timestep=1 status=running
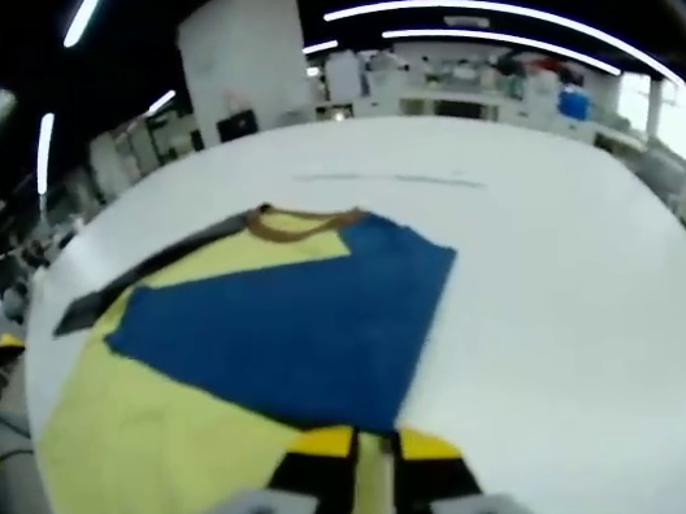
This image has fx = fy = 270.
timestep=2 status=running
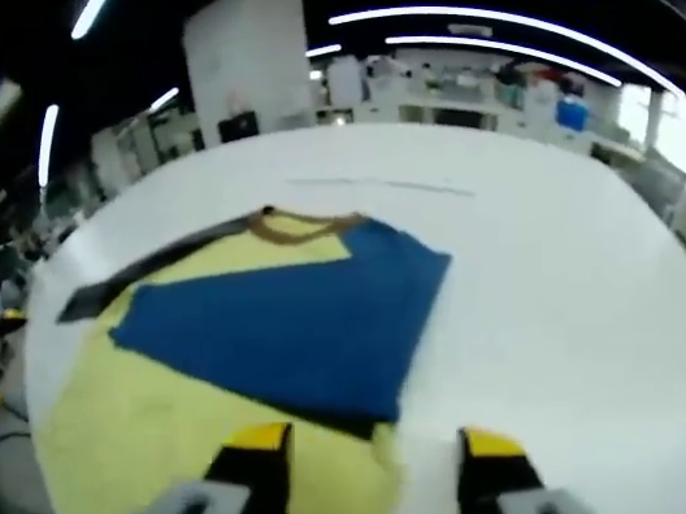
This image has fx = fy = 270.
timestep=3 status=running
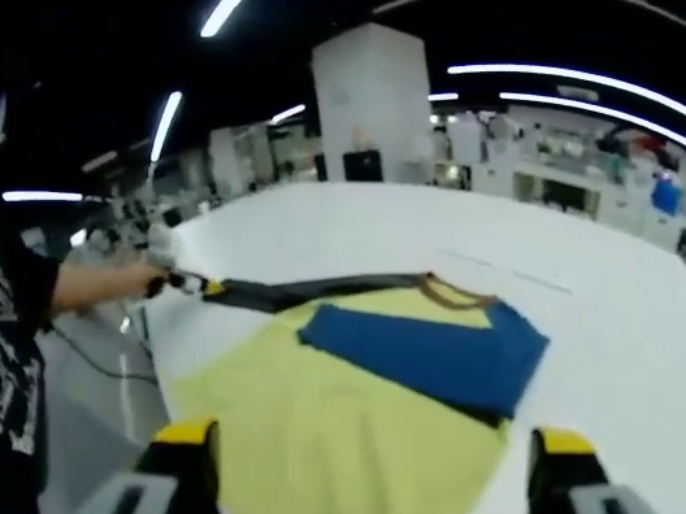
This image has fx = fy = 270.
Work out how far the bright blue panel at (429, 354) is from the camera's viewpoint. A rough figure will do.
30 centimeters
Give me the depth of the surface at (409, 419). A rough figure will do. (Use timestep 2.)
12 centimeters
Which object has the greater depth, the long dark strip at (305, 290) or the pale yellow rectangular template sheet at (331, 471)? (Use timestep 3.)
the long dark strip
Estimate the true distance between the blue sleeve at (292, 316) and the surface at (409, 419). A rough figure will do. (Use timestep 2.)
11 centimeters
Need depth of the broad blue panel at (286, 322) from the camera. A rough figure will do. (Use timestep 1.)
17 centimeters
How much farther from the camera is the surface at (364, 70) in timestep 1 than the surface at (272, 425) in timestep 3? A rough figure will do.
179 centimeters
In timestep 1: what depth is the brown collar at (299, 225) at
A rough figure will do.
28 centimeters
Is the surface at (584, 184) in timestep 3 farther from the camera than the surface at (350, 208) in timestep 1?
yes
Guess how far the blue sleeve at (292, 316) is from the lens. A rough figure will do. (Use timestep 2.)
19 centimeters
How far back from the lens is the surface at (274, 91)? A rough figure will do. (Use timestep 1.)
253 centimeters
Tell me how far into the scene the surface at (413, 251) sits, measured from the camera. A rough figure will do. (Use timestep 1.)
21 centimeters
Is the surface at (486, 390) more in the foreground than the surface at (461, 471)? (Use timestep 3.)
no
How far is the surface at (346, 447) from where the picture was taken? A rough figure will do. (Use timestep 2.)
11 centimeters
